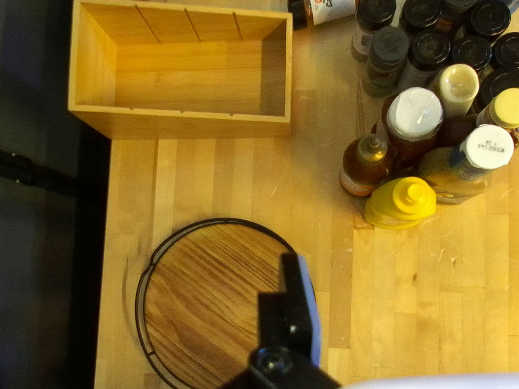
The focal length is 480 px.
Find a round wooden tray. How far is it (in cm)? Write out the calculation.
Location: (214, 266)
Edges: (169, 384), (235, 219)
Size in pixels = √((235 − 169)² + (384 − 219)²) = 178 px
Physical size ≈ 24.0 cm
Distance from the camera = focal length × physical size / size in pixels = 480 × 24.0 / 178 = 64.7 cm
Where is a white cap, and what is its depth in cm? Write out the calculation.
Location: (416, 109)
Edges: (401, 138), (429, 90)
Size in pixels = √((429 − 401)² + (138 − 90)²) = 56 px
Physical size ≈ 5.8 cm
Distance from the camera = focal length × physical size / size in pixels = 480 × 5.8 / 56 = 49.7 cm
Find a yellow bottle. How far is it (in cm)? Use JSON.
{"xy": [401, 203], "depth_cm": 51.7}
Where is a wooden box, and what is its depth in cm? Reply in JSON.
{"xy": [180, 71], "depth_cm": 70.1}
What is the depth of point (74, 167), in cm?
92.9
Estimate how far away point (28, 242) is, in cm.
78.2
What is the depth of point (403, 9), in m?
0.562
